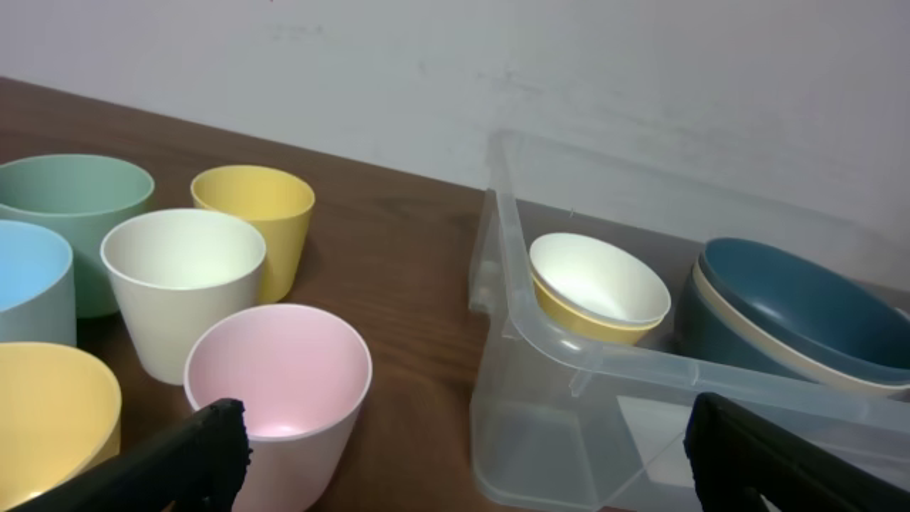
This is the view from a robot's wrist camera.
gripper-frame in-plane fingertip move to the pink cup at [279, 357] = 3.6 inches to the left and 3.1 inches down
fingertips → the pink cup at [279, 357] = 6.7 inches
